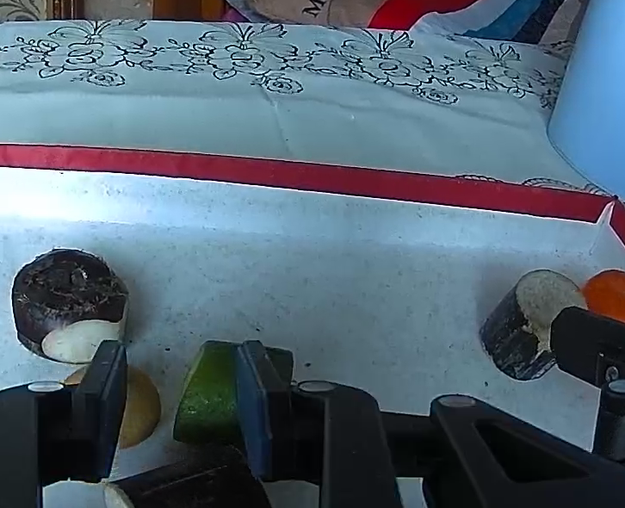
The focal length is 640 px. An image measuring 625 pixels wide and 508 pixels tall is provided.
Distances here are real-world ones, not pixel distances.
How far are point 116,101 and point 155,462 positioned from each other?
0.838ft

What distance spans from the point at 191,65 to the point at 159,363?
290 mm

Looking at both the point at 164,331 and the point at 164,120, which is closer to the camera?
the point at 164,331

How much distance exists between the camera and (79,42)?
0.455 metres

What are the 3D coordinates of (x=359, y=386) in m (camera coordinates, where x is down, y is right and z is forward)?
(0.047, 0.018, 0.229)

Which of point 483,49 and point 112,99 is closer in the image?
point 112,99

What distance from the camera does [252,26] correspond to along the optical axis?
538 millimetres

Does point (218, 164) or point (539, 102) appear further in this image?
point (539, 102)

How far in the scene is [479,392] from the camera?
235 mm

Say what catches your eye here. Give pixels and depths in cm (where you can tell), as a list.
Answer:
- green wedge (207, 392): 17.8 cm
- tan round fruit (141, 409)
- dark cut chunk (197, 499): 14.5 cm

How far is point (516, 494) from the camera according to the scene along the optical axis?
2.88 inches

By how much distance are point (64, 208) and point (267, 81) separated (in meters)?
0.214

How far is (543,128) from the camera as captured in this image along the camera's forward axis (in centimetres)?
46.1

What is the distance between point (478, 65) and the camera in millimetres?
555

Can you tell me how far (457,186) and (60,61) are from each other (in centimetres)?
29.7

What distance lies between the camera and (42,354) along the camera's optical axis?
203 millimetres

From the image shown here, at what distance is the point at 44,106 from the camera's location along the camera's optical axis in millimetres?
355

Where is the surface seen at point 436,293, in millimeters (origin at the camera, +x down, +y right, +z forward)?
(17, 54, 276)
